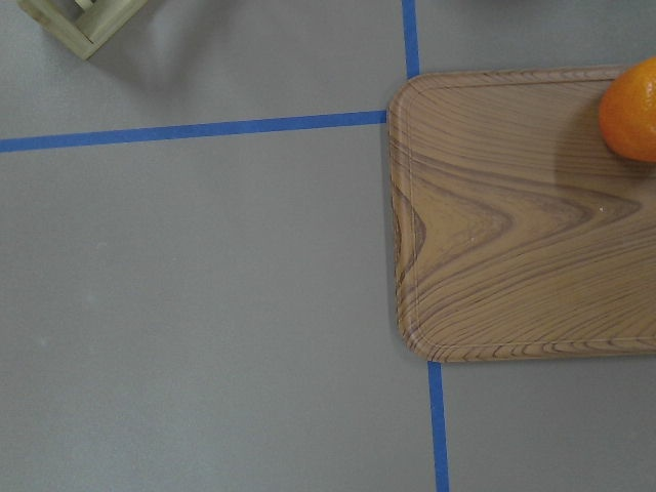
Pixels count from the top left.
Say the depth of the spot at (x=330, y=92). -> 0.368 m.
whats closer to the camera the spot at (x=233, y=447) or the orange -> The orange.
